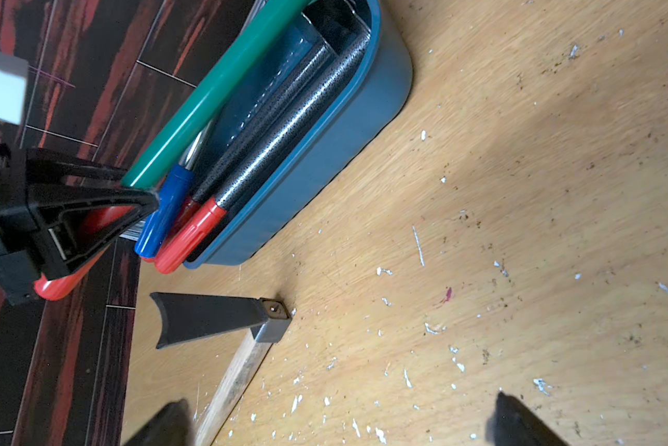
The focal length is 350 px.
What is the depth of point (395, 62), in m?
0.273
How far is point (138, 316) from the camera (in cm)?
74.8
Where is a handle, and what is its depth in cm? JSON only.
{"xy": [175, 251], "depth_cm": 40.5}
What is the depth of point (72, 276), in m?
0.270
